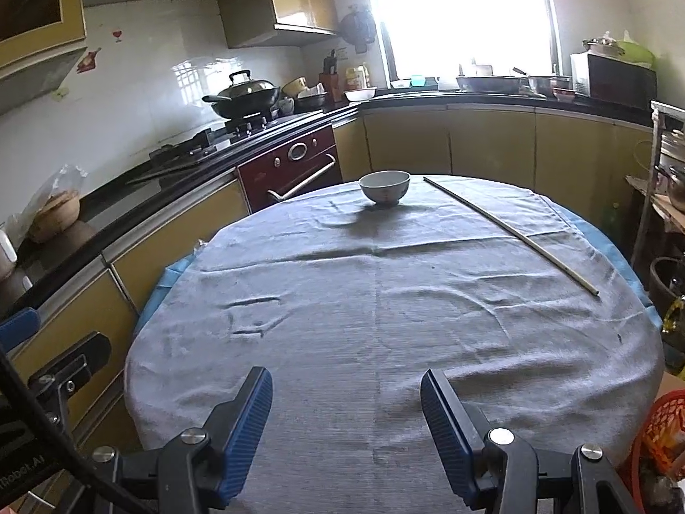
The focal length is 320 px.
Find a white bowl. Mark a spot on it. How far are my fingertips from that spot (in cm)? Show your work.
Where the fingertips would meet: at (346, 376), depth ~ 12.9 cm
White bowl: at (384, 187), depth ~ 64.0 cm
Forward = object depth - fingertip depth = 64.0 - 12.9 = 51.1 cm
Right of the fingertips ~ 8.3 cm
Down from the fingertips ~ -24.2 cm
Straight-line distance = sqrt(forward**2 + right**2 + down**2) = sqrt(51.1**2 + 8.3**2 + (-24.2)**2) = 57.1 cm
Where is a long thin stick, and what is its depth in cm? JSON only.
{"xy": [512, 231], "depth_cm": 51.4}
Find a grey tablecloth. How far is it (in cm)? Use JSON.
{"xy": [390, 316], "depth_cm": 40.7}
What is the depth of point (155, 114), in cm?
101.0
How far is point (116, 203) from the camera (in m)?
0.646
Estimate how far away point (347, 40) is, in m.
1.638
